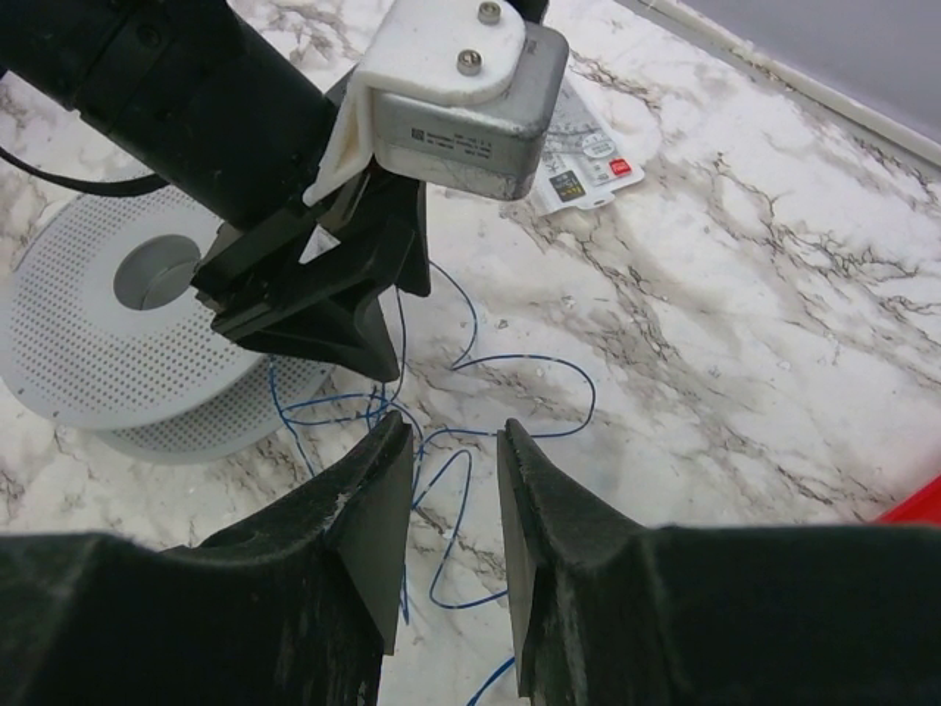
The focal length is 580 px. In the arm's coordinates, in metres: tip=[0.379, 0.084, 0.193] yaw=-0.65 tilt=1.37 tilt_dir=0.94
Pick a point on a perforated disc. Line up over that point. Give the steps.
Perforated disc: pixel (103, 352)
Where the gripper would land: (498, 557)
Gap right in the image ≈ -0.212 m
Gap up in the image ≈ 0.101 m
Image right, in the arm's axes = (cos(yaw), sin(yaw)) = (cos(-0.65), sin(-0.65)) = (0.796, -0.605)
Image up, in the arm's axes = (-sin(yaw), cos(yaw)) = (0.605, 0.796)
Move = gap right × image right + gap up × image up = -0.212 × (0.796, -0.605) + 0.101 × (0.605, 0.796) = (-0.108, 0.209) m
Goal = tip + move = (0.379, 0.084) + (-0.108, 0.209) = (0.271, 0.293) m
Distance to move = √((-0.108)² + 0.209²) = 0.235 m
Lined up to begin with (within 0.02 m)? 0.235 ≥ 0.02, so no
